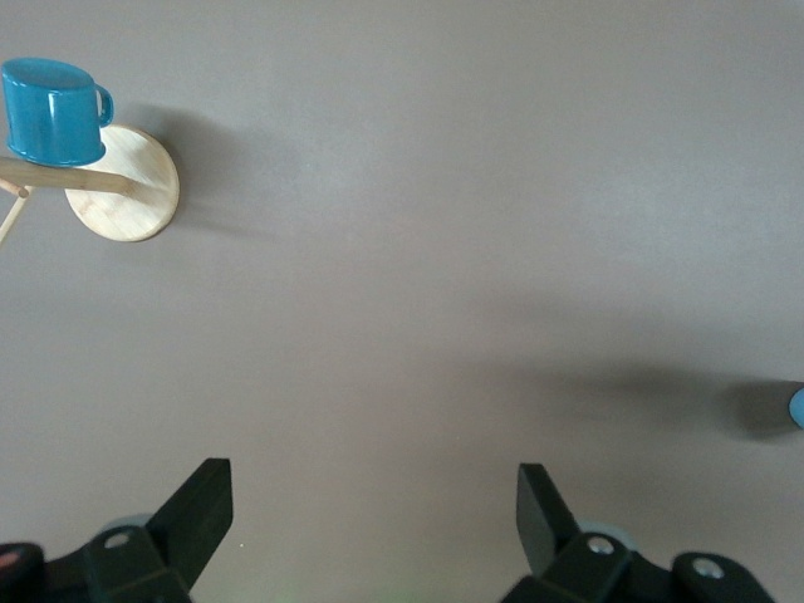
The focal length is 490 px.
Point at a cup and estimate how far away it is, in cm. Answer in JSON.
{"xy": [57, 116], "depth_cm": 41.2}
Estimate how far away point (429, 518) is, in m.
0.64
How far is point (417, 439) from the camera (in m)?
0.62
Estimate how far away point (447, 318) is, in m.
0.59
